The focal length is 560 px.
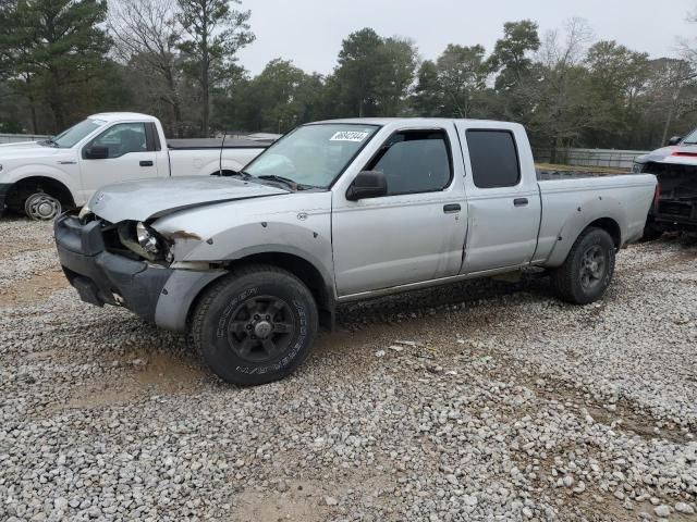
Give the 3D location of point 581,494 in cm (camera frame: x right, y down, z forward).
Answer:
(117, 118, 283)

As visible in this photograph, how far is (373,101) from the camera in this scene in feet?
186

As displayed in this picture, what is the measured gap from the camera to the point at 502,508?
270 cm

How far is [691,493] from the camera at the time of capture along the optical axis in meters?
2.88

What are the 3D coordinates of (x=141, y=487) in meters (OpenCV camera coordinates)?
(-1.00, 1.09, 2.71)

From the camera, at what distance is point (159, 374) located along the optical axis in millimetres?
3904

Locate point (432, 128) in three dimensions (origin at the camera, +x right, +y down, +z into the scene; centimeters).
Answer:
(68, -107, 452)

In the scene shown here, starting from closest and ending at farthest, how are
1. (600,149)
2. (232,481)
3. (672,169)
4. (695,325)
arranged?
(232,481) → (695,325) → (672,169) → (600,149)

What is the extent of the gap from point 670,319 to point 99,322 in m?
5.31

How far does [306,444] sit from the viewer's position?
314cm

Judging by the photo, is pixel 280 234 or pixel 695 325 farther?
pixel 695 325

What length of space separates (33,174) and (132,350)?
570cm

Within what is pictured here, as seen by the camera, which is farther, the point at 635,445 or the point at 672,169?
the point at 672,169

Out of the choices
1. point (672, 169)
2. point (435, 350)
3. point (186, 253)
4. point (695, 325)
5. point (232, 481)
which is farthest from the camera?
point (672, 169)

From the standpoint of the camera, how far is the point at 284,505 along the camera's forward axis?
267cm

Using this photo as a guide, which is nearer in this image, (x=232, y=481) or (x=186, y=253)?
(x=232, y=481)

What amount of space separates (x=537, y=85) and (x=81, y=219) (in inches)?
1673

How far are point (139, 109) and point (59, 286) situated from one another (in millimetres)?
36765

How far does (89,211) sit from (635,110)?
49629 millimetres

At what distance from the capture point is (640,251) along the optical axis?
877cm

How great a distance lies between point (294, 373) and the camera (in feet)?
13.0

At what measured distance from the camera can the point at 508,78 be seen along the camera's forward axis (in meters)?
49.5

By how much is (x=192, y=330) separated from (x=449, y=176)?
235cm
